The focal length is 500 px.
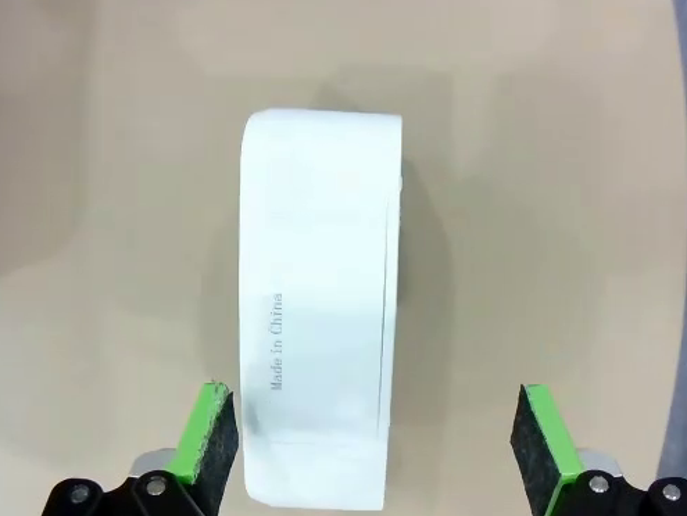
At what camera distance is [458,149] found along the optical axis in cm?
20.6

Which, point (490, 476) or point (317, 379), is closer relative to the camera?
point (317, 379)

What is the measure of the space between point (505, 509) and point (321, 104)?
21.5 centimetres

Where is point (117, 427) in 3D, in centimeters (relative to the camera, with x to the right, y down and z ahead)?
(-12.1, 9.0, 23.9)

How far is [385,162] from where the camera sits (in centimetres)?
14.0

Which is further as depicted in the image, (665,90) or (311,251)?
(665,90)

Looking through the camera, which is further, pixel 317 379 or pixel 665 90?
pixel 665 90

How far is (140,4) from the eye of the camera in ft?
0.696

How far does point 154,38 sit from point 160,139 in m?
0.051

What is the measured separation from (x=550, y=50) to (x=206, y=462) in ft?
0.678

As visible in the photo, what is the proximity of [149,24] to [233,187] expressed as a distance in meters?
0.094

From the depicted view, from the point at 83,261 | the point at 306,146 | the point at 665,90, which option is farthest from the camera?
the point at 83,261

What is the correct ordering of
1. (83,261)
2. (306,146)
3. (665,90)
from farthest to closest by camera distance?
1. (83,261)
2. (665,90)
3. (306,146)

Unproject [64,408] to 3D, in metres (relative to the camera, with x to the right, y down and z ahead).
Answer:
(-0.156, 0.083, 0.242)

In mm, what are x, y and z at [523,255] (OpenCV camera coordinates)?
(78, -1, 208)

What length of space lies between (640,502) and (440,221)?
0.145 meters

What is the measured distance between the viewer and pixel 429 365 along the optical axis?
0.218 m

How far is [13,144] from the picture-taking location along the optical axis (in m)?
0.228

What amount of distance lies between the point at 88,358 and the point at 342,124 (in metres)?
0.186

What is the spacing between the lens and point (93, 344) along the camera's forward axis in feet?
0.769

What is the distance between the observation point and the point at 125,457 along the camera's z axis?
0.791 ft

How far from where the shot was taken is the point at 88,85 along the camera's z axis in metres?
0.220

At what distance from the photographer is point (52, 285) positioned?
23.4 cm
